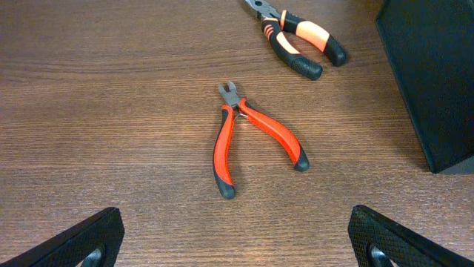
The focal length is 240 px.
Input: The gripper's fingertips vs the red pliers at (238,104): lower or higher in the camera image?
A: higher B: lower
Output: B
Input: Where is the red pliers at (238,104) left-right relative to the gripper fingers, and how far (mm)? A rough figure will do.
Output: right by 1 millimeter
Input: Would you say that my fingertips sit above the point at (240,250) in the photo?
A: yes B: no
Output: A
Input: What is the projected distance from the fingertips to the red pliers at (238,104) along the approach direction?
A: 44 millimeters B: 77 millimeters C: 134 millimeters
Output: C
